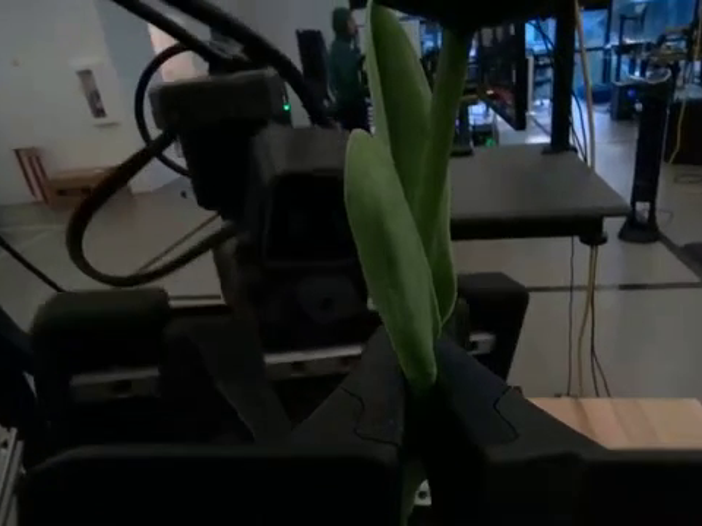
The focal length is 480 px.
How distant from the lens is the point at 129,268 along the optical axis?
3467mm

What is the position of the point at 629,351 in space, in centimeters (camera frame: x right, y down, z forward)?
(118.9, 37.8, 198.8)

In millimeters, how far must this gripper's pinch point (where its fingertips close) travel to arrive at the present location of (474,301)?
99

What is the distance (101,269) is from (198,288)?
907mm

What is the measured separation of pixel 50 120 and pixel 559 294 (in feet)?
17.182

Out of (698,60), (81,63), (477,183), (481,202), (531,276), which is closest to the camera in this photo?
(481,202)

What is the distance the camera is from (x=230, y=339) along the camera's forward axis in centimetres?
14.9

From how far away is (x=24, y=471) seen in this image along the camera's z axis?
0.537 meters

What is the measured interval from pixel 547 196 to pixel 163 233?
3775 mm

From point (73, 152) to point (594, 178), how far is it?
5.585 meters

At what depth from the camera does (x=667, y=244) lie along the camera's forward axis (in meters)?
2.857

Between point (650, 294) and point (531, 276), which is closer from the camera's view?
point (650, 294)

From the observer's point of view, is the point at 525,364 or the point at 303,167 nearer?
the point at 303,167

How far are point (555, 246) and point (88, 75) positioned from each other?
4.815 m

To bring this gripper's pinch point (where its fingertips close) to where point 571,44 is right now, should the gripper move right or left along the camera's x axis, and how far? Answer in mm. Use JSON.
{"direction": "right", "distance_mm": 480}

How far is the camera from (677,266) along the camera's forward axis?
259.3 centimetres

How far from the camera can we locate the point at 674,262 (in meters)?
2.651

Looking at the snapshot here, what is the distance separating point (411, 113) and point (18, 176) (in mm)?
6304

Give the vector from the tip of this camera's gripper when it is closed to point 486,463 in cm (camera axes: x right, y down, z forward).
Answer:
(0.2, 0.5, -5.2)

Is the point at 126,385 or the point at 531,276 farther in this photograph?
the point at 531,276

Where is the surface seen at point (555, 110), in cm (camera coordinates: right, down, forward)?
(50.7, -37.9, 116.9)

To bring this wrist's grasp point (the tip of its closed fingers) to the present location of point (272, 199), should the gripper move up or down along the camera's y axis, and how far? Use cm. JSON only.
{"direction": "up", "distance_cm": 4.2}

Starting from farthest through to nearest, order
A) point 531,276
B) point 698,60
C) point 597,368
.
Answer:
1. point 698,60
2. point 531,276
3. point 597,368

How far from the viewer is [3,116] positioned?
4.980 meters

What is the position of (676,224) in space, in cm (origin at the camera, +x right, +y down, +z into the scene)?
(218.3, -25.9, 311.8)

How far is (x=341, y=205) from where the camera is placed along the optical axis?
18.2 cm

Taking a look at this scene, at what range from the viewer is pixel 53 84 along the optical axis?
4942mm
